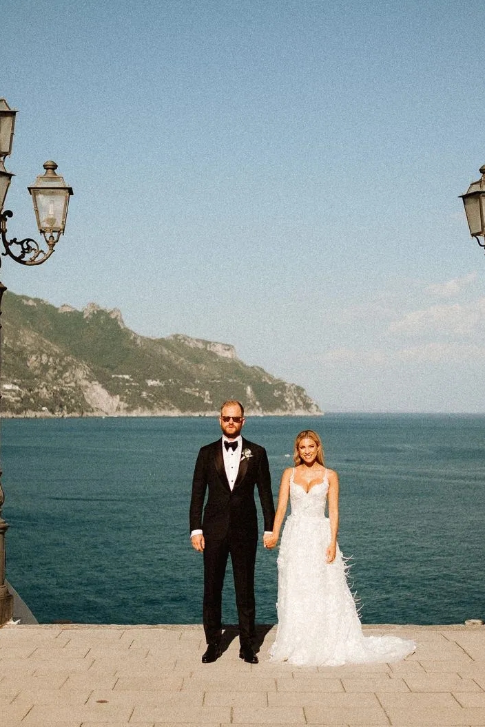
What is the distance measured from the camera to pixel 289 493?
26.2 feet

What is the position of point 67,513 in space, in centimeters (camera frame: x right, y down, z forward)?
(-1247, 1071, 6290)

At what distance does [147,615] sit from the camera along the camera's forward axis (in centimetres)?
3256

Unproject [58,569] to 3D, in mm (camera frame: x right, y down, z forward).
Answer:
(-8980, 10072, 43120)

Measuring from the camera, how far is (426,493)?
228 ft

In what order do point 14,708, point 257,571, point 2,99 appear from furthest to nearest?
point 257,571 → point 2,99 → point 14,708

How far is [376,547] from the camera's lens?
4555 centimetres

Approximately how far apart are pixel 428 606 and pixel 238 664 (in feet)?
86.8

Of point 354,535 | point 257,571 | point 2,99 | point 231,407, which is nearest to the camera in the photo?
point 231,407

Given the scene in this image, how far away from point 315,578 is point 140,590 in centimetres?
3083

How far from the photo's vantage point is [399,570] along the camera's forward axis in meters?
39.5

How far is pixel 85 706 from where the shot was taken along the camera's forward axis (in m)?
6.33

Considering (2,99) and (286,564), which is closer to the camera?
(286,564)

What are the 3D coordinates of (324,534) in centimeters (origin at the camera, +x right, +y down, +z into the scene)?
(73, 154, 786)

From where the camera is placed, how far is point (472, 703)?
21.2ft

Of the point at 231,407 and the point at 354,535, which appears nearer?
the point at 231,407

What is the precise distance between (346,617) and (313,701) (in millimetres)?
1371

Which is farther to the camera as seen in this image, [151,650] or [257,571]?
[257,571]

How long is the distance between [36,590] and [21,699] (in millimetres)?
33906

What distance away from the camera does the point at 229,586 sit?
39.4 metres

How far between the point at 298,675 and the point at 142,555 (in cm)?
3931

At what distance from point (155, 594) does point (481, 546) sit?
18.0m

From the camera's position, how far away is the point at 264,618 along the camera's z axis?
31.9 meters
